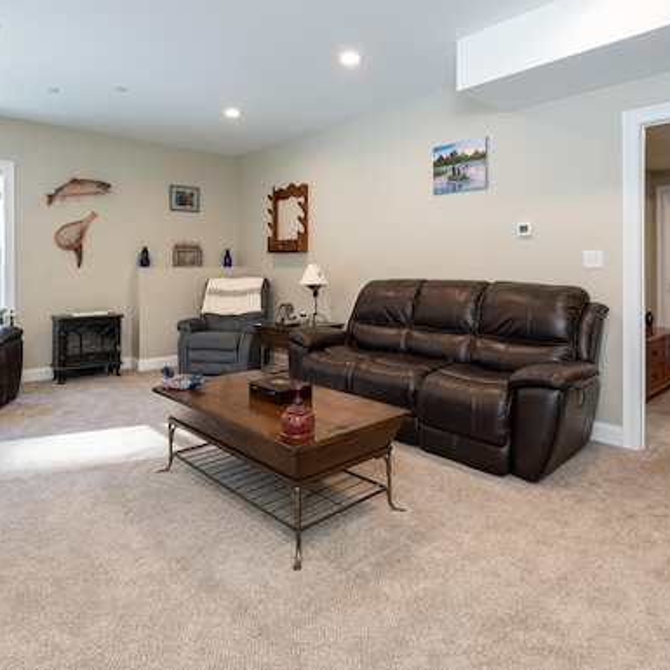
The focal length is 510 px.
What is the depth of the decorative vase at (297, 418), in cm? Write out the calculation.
Opposite edges: (297, 392), (297, 440)
Physical span ≈ 19.8 cm
Apparent span = 440 - 392 = 48 px
Depth = focal length * physical span / apparent span = 510 * 19.8 / 48 = 210.4 cm
